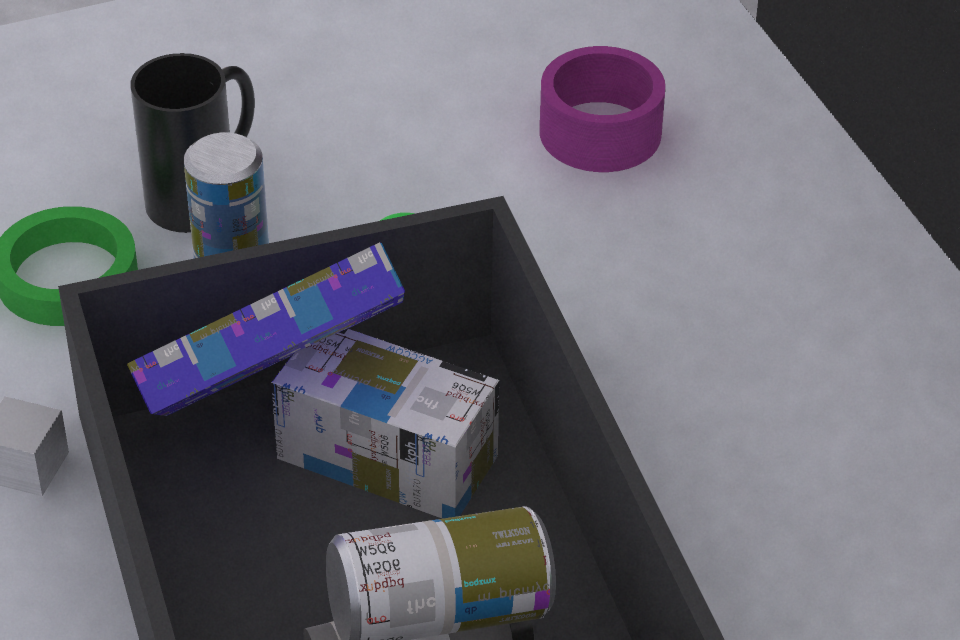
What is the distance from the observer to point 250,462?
1520 millimetres

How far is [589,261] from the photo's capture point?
5.477 ft

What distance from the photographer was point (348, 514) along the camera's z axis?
1.488 metres

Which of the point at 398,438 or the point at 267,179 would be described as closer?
the point at 398,438

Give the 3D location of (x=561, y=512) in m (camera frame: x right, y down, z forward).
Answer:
(0.053, 0.125, 1.491)

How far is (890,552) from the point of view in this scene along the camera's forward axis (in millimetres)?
1472

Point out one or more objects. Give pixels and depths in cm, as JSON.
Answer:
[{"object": "block", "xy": [30, 445], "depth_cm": 147.7}]

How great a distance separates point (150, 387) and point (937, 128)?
80.6cm

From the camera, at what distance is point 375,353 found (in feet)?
4.891

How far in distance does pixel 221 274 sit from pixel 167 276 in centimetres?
3.6

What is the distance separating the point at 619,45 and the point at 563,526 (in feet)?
1.704

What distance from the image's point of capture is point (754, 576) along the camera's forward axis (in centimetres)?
145.7

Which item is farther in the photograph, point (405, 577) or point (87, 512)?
point (87, 512)

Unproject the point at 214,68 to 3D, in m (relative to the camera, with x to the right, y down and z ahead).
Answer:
(-0.191, -0.181, 1.648)

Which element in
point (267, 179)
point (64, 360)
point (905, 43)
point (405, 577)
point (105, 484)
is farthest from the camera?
point (905, 43)

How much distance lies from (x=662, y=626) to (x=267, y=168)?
56.2 centimetres

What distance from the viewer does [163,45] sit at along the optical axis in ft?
6.073

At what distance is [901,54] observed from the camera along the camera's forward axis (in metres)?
1.952
